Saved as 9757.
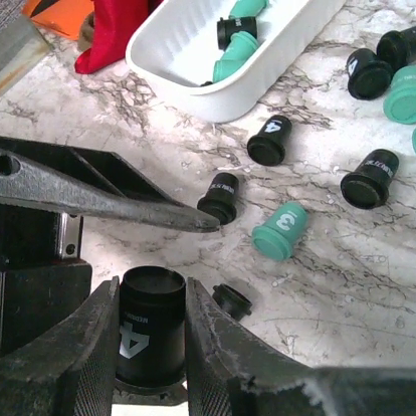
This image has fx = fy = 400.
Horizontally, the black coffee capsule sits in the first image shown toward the right.
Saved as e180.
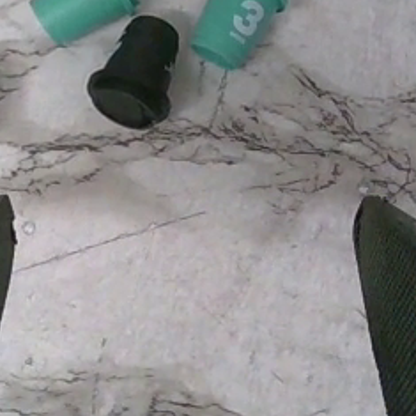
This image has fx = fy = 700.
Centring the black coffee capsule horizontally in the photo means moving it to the right.
